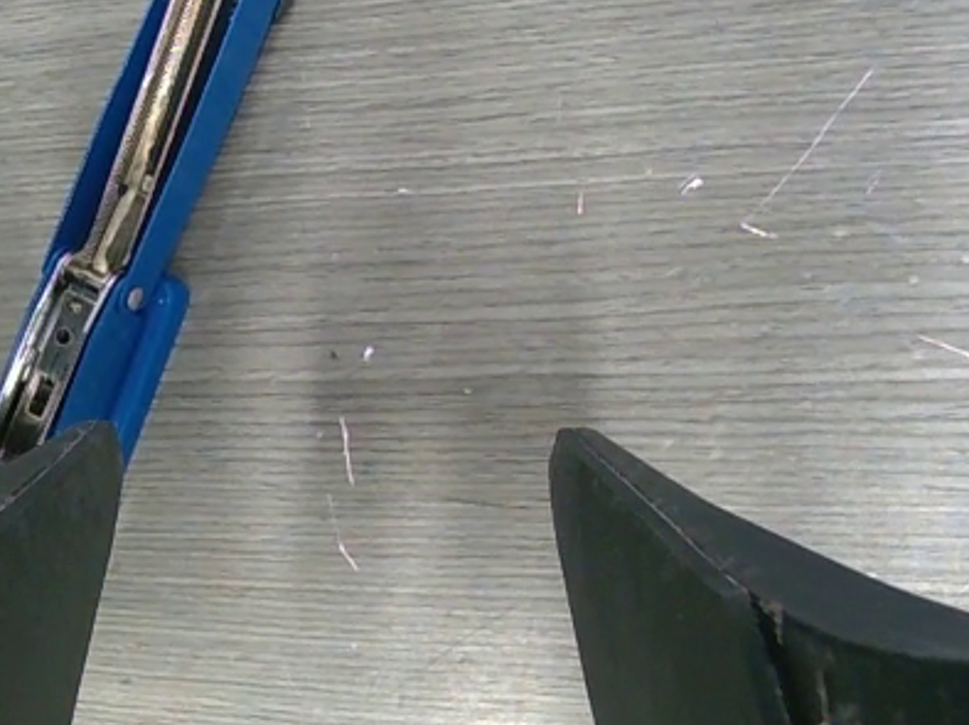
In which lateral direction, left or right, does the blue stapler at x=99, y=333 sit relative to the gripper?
Left.
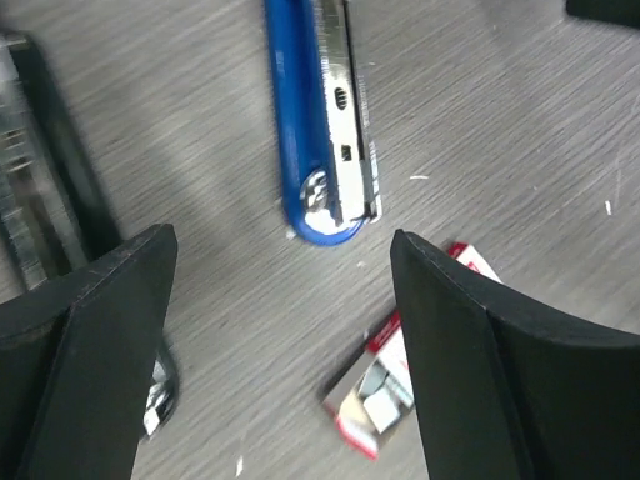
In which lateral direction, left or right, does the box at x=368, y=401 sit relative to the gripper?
Right.
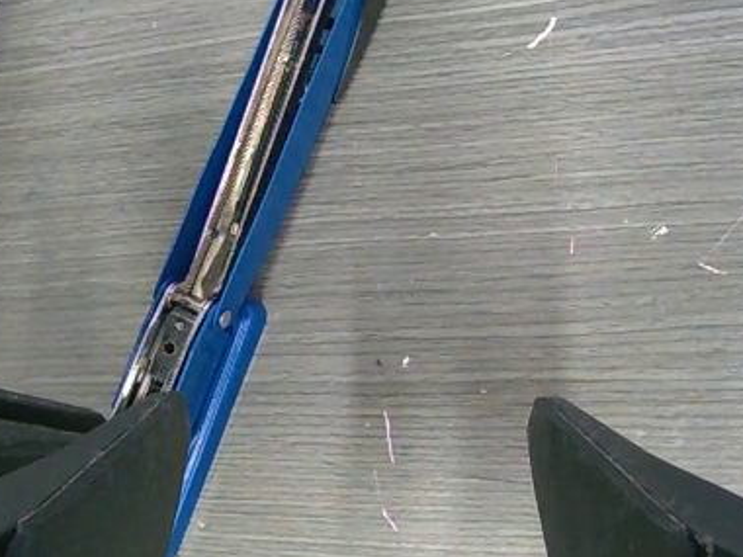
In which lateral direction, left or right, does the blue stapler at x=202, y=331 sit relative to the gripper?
Left.
